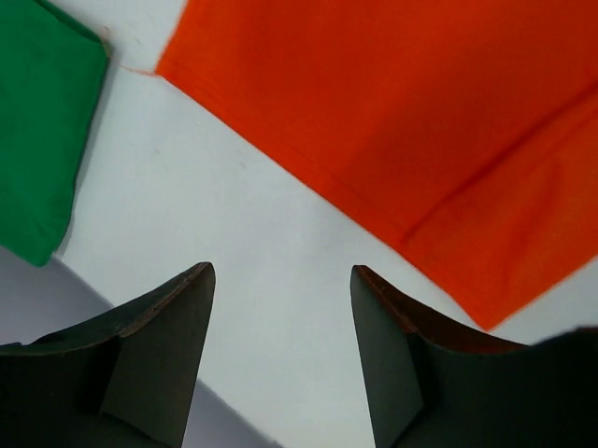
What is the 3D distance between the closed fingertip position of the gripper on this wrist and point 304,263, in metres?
0.178

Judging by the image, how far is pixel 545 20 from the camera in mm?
217

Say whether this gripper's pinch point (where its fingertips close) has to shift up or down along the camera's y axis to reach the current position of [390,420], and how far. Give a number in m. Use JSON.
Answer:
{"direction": "down", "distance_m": 0.031}

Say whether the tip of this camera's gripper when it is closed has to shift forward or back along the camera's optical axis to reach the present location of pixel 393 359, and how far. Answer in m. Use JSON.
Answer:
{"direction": "back", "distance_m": 0.062}

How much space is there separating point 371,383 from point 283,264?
0.731 ft

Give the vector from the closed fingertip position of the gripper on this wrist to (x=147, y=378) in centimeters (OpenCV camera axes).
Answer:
(-3.0, 1.9, -6.3)

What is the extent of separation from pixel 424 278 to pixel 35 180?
1.220ft

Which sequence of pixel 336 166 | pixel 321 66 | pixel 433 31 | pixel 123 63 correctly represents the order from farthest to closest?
pixel 123 63 → pixel 336 166 → pixel 321 66 → pixel 433 31

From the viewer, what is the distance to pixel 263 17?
262mm

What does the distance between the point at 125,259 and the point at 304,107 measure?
0.250 m

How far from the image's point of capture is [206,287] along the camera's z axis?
142 mm

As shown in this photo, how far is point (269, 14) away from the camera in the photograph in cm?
26.0

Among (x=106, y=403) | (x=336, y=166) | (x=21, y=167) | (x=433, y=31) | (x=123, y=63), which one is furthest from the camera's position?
(x=21, y=167)

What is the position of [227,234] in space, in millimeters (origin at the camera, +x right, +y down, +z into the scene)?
(-63, 4, 340)

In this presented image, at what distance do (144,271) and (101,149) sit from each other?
0.423 feet

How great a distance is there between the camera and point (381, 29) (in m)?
0.243

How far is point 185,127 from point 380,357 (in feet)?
0.896

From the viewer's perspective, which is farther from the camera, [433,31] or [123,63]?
[123,63]

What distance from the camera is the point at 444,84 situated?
0.244m

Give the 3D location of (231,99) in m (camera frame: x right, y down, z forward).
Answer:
(-0.051, -0.105, 0.293)

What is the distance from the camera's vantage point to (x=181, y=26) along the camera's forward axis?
28.4 centimetres

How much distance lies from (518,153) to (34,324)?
19.31 inches

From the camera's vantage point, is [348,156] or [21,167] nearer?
[348,156]

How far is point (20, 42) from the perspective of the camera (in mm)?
294

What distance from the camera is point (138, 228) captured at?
0.367 m

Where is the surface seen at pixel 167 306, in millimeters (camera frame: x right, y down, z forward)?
(-35, 21, 100)
